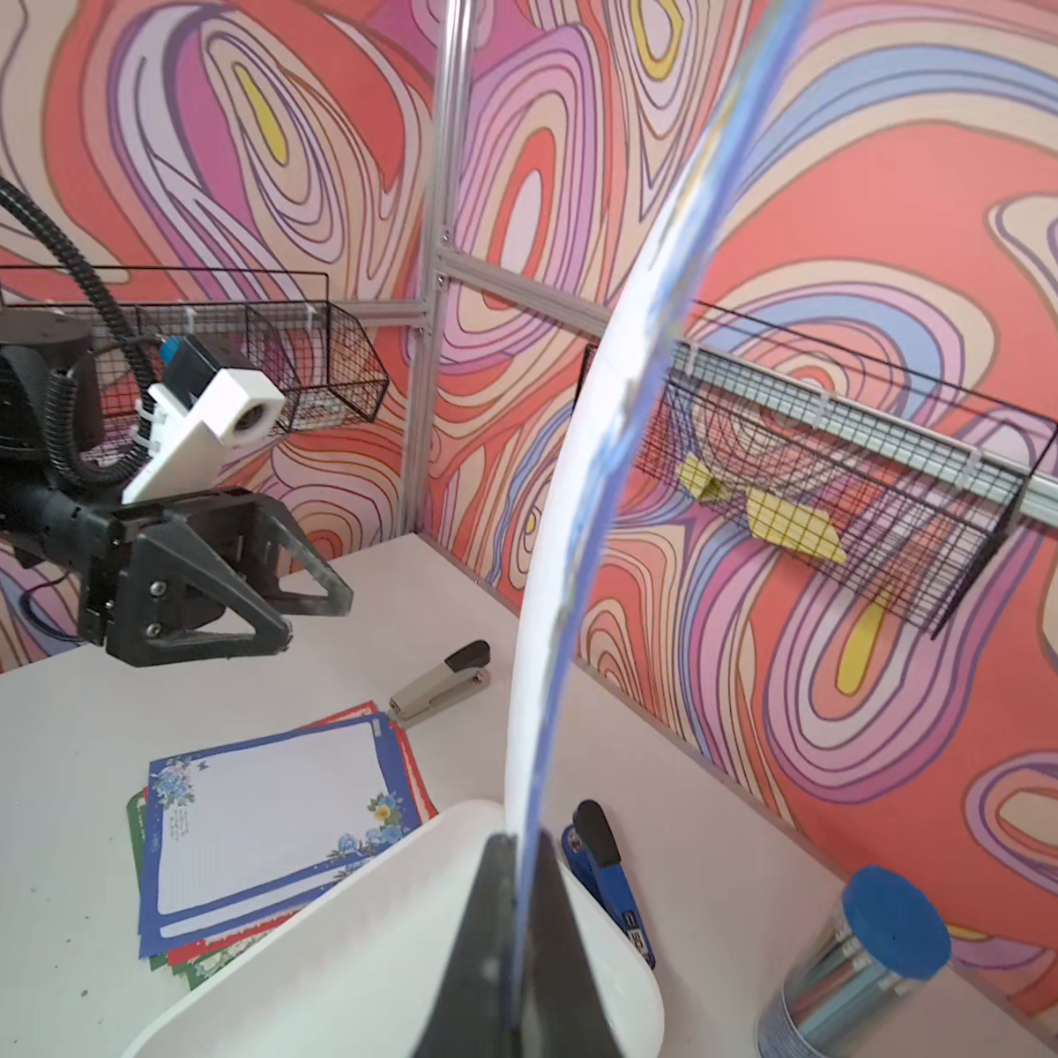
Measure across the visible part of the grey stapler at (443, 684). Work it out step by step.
Real span: about 14.3 cm
Opposite edges: (392, 715), (489, 657)
Span in pixels = sqrt((489 - 392)^2 + (715 - 657)^2) = 113 px
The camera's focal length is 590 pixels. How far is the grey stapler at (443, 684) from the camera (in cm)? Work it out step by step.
Depth = focal length * real span / span in pixels = 590 * 14.3 / 113 = 74.7 cm
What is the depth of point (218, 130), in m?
0.669
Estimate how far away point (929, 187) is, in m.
0.520
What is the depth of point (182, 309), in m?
0.697
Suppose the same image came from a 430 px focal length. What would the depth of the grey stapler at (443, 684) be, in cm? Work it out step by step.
Depth = focal length * real span / span in pixels = 430 * 14.3 / 113 = 54.4 cm
